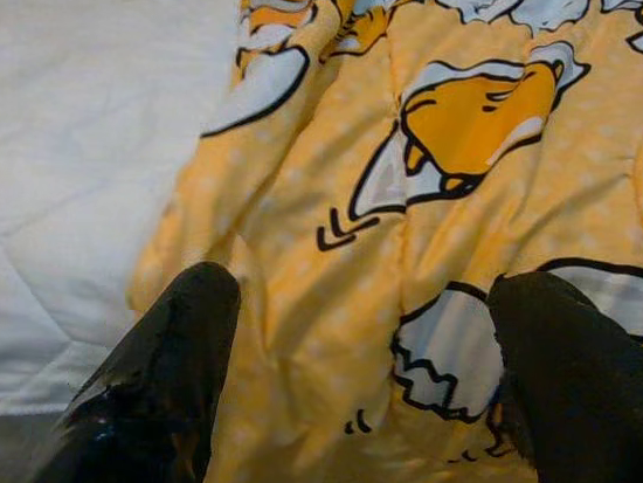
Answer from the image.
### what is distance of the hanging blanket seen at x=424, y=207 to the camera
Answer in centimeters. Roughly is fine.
The hanging blanket seen at x=424, y=207 sits about 29 centimeters away.

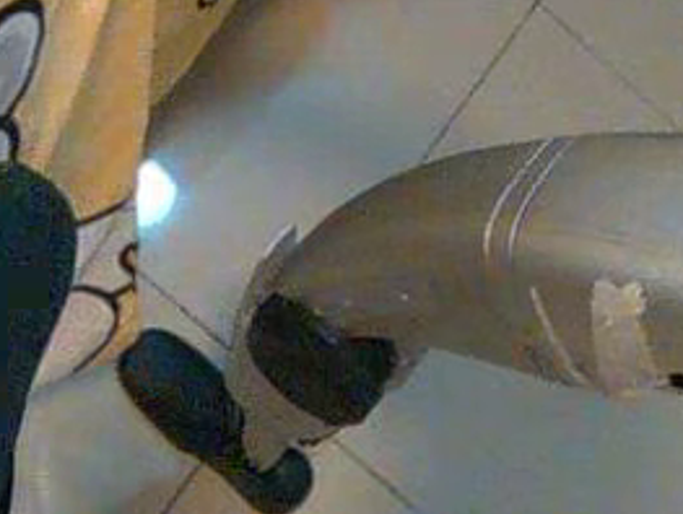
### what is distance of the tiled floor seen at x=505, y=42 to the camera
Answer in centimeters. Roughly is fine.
The tiled floor seen at x=505, y=42 sits about 107 centimeters away.

